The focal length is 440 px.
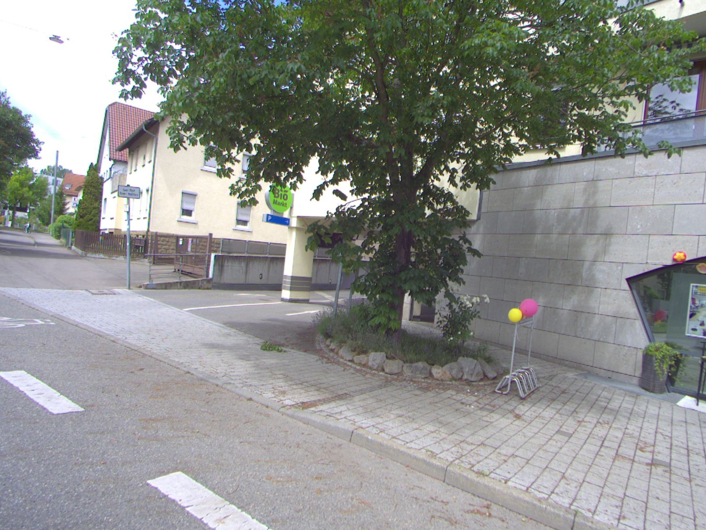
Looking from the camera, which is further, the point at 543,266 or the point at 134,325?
the point at 543,266

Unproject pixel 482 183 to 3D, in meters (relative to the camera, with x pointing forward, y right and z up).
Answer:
(6.22, 1.87, 1.13)

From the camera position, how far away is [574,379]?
7.54m

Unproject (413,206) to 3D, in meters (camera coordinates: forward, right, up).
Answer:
(6.35, 0.88, 0.83)

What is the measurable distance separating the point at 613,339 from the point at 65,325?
32.6ft

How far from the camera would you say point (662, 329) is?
7.53m

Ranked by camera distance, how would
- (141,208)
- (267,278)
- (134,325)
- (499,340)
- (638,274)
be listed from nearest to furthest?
(638,274), (134,325), (499,340), (267,278), (141,208)

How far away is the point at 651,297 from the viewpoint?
303 inches

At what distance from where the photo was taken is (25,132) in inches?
799

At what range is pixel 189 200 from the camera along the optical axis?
1030 inches

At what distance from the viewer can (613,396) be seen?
6.66 m

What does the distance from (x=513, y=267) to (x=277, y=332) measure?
5.54 m

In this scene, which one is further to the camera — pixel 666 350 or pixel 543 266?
pixel 543 266

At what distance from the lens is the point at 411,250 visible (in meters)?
7.55

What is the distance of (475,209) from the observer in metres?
11.0

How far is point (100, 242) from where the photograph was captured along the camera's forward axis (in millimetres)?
24764

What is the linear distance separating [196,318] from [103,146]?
43.4 metres

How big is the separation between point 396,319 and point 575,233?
14.6 ft

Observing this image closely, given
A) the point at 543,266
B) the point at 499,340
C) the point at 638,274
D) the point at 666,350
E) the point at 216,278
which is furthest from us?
the point at 216,278

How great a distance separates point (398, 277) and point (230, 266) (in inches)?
448

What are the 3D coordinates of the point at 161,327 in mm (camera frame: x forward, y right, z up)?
(8642, -3697, -1170)

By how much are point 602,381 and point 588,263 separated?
2256 millimetres

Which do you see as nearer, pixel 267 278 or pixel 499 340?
pixel 499 340
